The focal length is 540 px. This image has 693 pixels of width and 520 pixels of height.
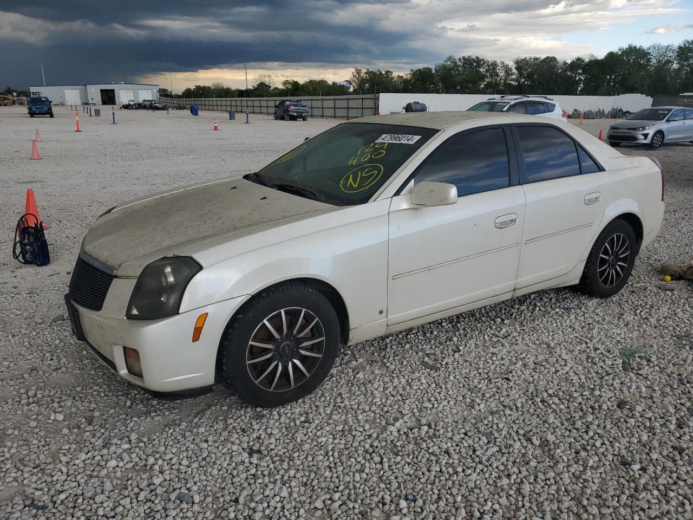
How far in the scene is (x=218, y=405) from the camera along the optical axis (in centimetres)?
318

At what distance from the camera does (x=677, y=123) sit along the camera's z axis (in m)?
18.6

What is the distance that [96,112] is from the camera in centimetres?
4938

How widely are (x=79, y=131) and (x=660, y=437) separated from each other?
2821 centimetres

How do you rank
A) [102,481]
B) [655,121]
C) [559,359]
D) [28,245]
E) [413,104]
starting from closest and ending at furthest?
[102,481], [559,359], [28,245], [413,104], [655,121]

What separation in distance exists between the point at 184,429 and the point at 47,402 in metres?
0.90

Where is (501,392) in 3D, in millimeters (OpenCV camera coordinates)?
(961, 820, 3326)

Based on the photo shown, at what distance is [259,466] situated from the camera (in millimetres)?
2660

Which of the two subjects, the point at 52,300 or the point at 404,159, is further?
the point at 52,300

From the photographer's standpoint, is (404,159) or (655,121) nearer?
(404,159)

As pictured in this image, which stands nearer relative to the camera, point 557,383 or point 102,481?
point 102,481

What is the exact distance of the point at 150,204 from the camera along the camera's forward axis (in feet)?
12.8

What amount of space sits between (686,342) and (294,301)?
3.02 metres

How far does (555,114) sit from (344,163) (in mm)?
15840

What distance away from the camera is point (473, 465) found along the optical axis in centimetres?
266

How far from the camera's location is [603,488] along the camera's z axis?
2.51 m

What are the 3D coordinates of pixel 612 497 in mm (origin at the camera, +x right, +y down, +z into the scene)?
(1219, 1088, 2459)

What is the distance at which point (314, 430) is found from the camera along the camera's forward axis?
9.69 feet

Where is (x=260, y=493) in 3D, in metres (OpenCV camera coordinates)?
(-0.40, 1.08, 2.48)

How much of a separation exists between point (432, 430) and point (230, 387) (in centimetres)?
113

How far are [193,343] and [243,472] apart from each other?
2.22ft

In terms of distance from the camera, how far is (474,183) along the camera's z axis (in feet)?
12.0

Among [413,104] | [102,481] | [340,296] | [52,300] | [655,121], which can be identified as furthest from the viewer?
[655,121]
